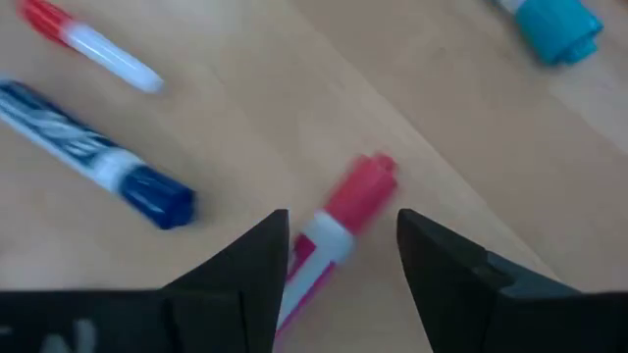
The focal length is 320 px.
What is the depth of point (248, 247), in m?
0.077
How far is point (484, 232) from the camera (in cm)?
11.4
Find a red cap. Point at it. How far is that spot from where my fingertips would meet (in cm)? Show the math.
Where the fingertips would meet: at (343, 230), depth ≈ 10.9 cm
Red cap: at (350, 200), depth ≈ 11.8 cm
Forward = object depth − fingertip depth = 11.8 − 10.9 = 0.9 cm
Right of the fingertips ≈ 0.4 cm
Down from the fingertips ≈ -1.0 cm
Distance = √(forward² + right² + down²) = √(0.9² + 0.4² + (-1.0)²) = 1.4 cm
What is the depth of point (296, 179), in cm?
12.7
